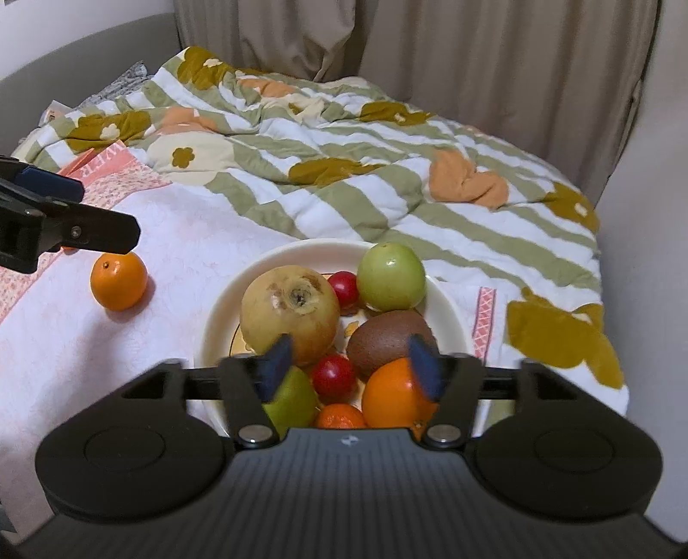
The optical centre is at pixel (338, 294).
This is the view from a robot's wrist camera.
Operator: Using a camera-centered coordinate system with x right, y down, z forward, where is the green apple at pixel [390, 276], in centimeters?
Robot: (3.1, 0.9, 23.2)
